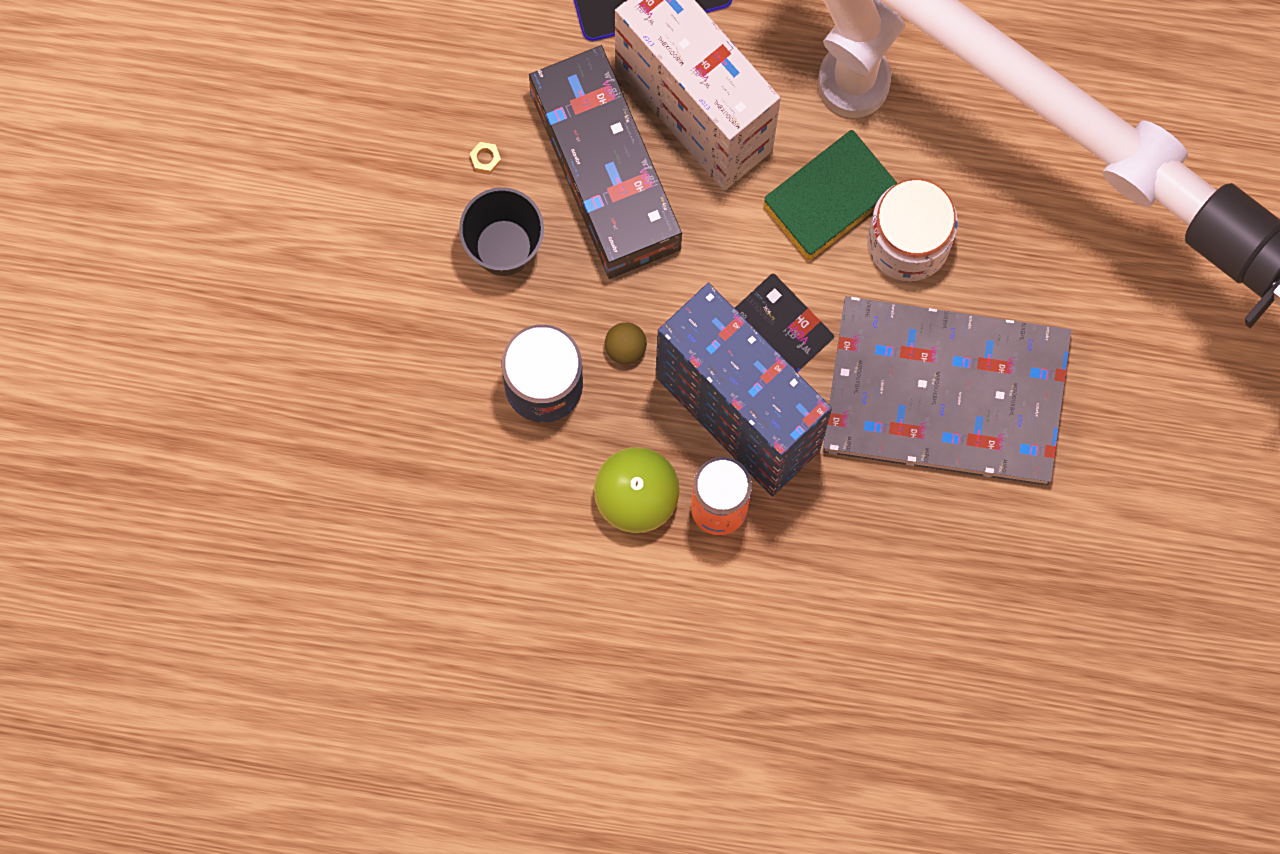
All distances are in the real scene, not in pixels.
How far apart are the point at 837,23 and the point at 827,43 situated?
0.048 meters

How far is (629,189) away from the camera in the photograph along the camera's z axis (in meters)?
3.943

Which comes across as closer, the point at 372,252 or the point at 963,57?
the point at 963,57

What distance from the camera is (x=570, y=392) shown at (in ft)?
12.734

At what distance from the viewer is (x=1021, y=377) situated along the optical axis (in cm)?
396.5

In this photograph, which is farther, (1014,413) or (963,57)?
(1014,413)

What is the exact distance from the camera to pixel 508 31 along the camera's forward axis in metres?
4.046

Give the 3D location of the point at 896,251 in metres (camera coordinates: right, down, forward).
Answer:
(0.238, -0.163, 3.909)

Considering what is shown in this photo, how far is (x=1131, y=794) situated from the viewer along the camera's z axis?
12.862ft

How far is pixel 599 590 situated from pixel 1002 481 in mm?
393

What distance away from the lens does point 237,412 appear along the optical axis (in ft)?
13.056

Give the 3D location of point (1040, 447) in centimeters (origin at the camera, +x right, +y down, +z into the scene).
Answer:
(37.5, 1.9, 395.3)

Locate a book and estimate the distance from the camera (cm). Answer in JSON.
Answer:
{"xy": [947, 391], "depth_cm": 396.2}

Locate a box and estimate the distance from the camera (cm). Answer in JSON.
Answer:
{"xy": [740, 389], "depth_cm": 375.4}

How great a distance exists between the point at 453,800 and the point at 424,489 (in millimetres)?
294

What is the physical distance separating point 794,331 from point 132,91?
67.3cm

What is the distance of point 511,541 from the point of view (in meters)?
3.959

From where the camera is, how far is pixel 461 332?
3.994 m
